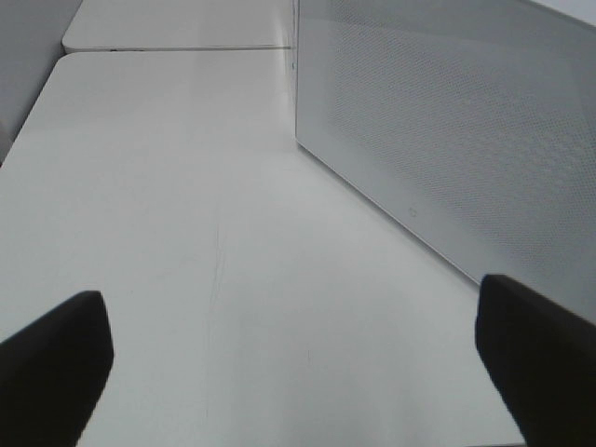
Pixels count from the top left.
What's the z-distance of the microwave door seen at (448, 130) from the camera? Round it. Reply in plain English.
The microwave door seen at (448, 130) sits 14 inches from the camera.

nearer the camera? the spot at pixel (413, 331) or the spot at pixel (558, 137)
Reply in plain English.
The nearer to the camera, of the spot at pixel (413, 331) and the spot at pixel (558, 137), is the spot at pixel (558, 137).

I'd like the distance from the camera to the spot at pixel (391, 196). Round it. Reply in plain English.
Looking through the camera, the spot at pixel (391, 196) is about 18 inches away.

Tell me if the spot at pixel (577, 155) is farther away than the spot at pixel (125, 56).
Nope.

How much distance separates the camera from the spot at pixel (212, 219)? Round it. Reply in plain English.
From where the picture was taken, the spot at pixel (212, 219) is about 19 inches away.

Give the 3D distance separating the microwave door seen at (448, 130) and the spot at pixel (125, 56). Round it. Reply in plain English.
Taking depth into account, the microwave door seen at (448, 130) and the spot at pixel (125, 56) are 20 inches apart.

